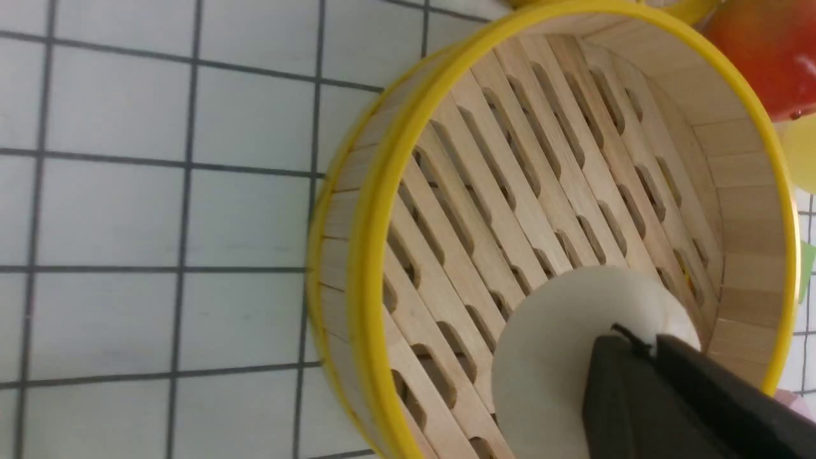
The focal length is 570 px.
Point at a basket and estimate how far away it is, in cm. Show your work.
Pixel: (565, 148)
Opposite edges: (307, 284), (783, 166)
Size in pixels = √((783 − 307)² + (284 − 166)²) = 490 px
Real size ≈ 22.3 cm
Depth = focal length × real size ÷ size in pixels = 570 × 22.3 ÷ 490 = 25.9 cm
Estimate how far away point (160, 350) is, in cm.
21.5
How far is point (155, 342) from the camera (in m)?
0.214
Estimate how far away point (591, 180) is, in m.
0.265
